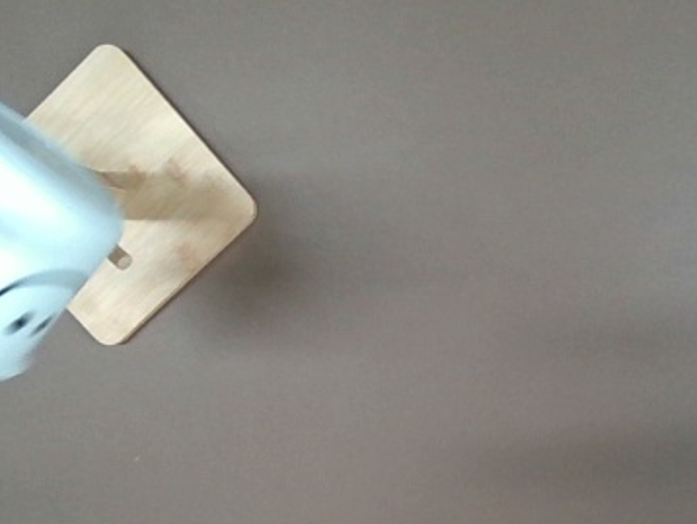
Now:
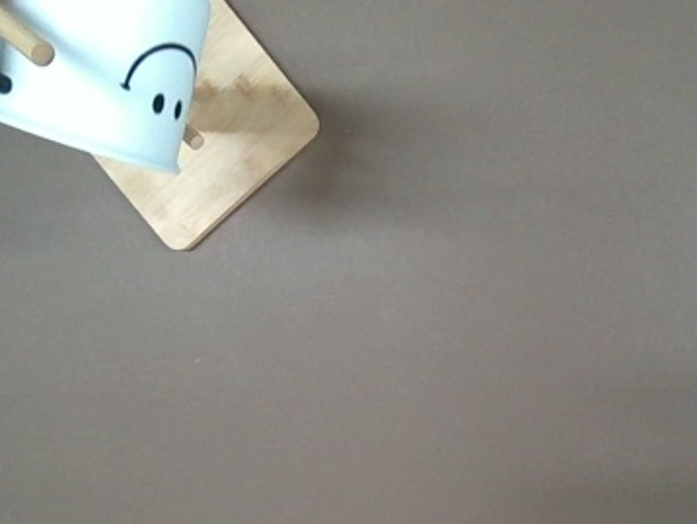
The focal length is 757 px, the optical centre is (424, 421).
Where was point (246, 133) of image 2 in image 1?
[178, 220]
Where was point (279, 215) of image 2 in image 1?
[217, 304]
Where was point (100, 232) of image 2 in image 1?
hidden
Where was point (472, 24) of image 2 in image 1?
[413, 101]
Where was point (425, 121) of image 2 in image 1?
[368, 203]
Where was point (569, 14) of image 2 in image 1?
[514, 90]
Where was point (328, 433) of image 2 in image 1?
out of view
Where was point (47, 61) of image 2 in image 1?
out of view
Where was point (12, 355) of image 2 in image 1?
out of view
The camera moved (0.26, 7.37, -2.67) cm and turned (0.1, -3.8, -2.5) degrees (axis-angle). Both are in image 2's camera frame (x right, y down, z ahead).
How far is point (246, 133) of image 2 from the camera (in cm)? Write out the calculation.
Same point in image 1: (178, 220)
Lens distortion: small
With the camera's turn undone = (178, 220) rotated by (-0.1, 3.8, 2.5) degrees = (241, 216)
Parallax in y = 216 - 133 = 83 px
Pixels from centre = 216 - 421 = -205 px
Depth = (focal length * move down - pixels from centre * move ahead) / parallax = (757 * 7.37 - (-205) * (-2.67)) / 83 = (5579.09 - 547.35) / 83 = 5031.74 / 83 = 60.6 cm
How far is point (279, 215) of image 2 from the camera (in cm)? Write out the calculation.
Same point in image 1: (217, 304)
Lens distortion: small
With the camera's turn undone = (217, 304) rotated by (-0.1, 3.8, 2.5) degrees = (275, 299)
Parallax in y = 299 - 215 = 84 px
Pixels from centre = 299 - 421 = -122 px
Depth = (focal length * move down - pixels from centre * move ahead) / parallax = (757 * 7.37 - (-122) * (-2.67)) / 84 = (5579.09 - 325.74) / 84 = 5253.35 / 84 = 62.5 cm
